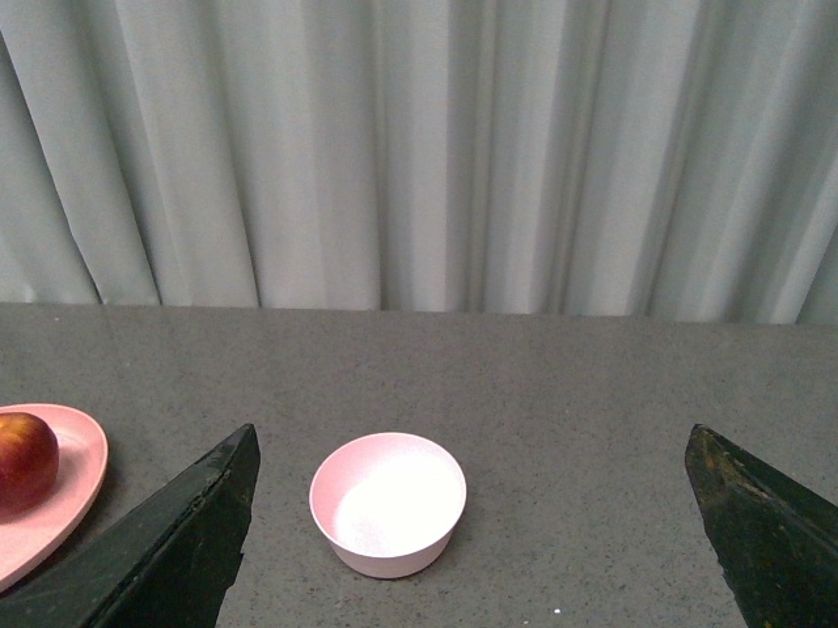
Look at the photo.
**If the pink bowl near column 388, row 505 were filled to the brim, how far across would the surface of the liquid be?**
about 11.5 cm

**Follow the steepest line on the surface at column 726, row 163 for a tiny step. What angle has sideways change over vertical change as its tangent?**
about 2 degrees

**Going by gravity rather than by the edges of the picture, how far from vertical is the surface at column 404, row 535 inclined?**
about 87 degrees

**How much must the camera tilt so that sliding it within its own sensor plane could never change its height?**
about 60 degrees

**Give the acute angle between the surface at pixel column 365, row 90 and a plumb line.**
about 1 degree

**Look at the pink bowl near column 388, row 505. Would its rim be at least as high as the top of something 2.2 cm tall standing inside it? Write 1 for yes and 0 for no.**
1

